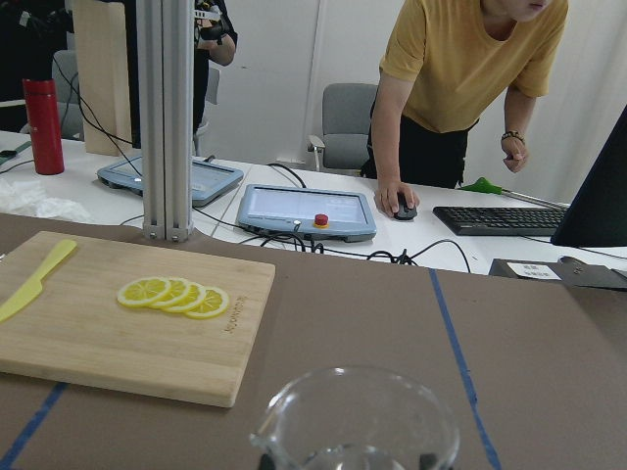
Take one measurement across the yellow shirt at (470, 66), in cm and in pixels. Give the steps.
Physical size ≈ 49.3 cm
Endpoints: (380, 66), (550, 66)
Size in the image = 550 − 380 = 170 px
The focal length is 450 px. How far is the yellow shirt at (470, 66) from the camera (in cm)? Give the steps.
Depth = focal length × physical size / size in the image = 450 × 49.3 / 170 = 130.5 cm
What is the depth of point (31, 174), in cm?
109.5
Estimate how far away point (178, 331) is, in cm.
47.4
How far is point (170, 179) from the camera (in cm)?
62.0
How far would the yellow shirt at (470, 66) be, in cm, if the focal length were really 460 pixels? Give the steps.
Depth = focal length × physical size / size in the image = 460 × 49.3 / 170 = 133.4 cm
